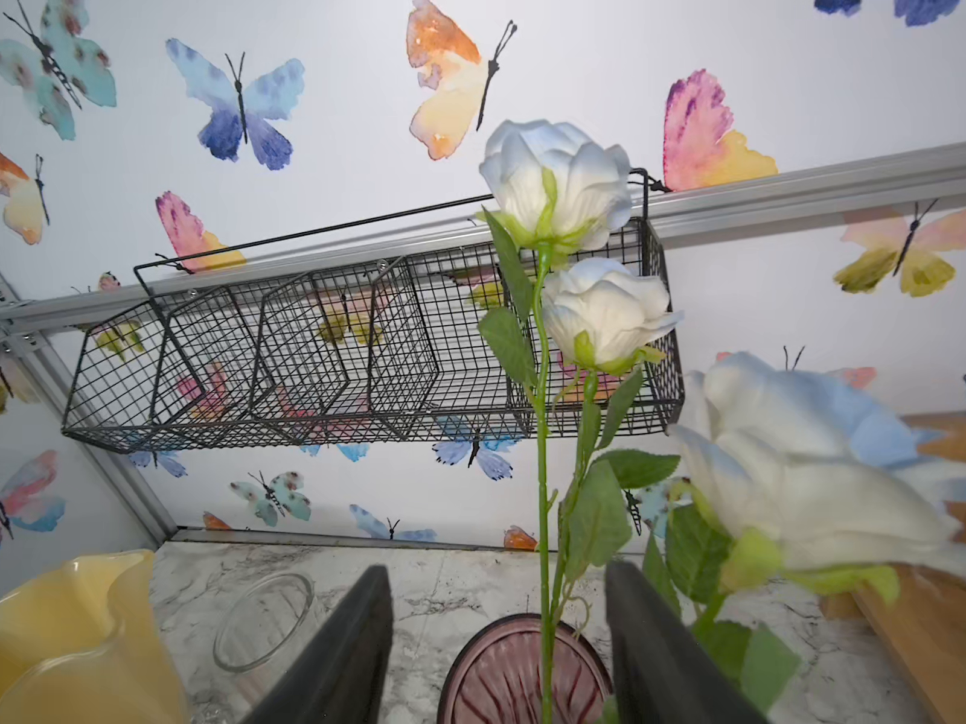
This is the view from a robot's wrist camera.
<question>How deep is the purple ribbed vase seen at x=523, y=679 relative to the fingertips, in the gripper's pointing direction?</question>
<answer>The purple ribbed vase seen at x=523, y=679 is 7.8 cm ahead.</answer>
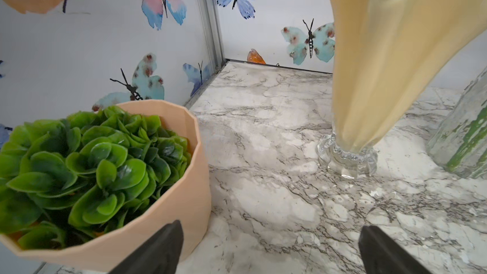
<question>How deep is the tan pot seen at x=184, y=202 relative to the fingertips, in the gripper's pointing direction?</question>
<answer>The tan pot seen at x=184, y=202 is 4.6 cm ahead.</answer>
